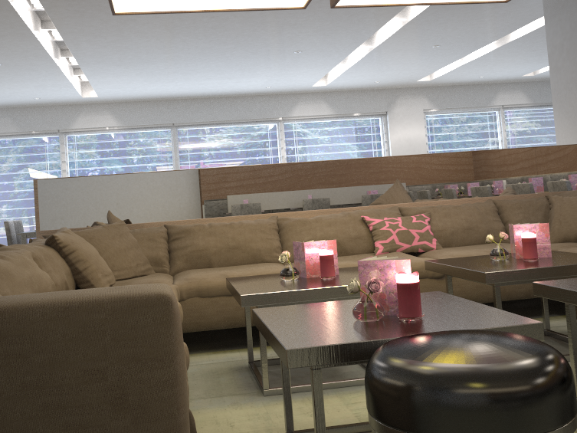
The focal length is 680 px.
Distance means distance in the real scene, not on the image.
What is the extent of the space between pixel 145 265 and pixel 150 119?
7.15m

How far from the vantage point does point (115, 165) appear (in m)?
10.7

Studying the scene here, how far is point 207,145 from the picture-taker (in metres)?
10.9

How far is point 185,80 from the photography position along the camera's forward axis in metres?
9.10

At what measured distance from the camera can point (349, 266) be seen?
3677 mm

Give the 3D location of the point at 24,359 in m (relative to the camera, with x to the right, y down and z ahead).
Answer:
(-0.43, 0.23, 1.12)

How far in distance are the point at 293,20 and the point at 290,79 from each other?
3.22 meters

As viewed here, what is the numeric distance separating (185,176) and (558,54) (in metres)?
3.64

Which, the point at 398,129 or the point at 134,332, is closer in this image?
the point at 134,332

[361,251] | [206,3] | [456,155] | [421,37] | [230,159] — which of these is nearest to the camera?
[206,3]

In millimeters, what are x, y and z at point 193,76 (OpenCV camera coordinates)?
(-1265, -1866, 8874)

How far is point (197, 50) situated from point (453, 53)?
3.42 metres

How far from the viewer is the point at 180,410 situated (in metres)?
1.19

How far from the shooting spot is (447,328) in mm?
1752

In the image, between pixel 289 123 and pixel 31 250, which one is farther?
pixel 289 123

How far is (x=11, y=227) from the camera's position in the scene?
670cm

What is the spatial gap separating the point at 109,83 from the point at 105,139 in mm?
1858

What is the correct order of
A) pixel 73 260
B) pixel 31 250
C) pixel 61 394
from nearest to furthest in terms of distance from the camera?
pixel 61 394 → pixel 31 250 → pixel 73 260

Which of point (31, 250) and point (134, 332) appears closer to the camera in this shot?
point (134, 332)

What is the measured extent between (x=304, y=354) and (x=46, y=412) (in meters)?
0.68

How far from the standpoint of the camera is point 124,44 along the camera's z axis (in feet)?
22.6

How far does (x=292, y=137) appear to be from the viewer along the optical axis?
36.7 feet

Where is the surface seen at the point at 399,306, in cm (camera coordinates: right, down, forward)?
(30, 24, 190)
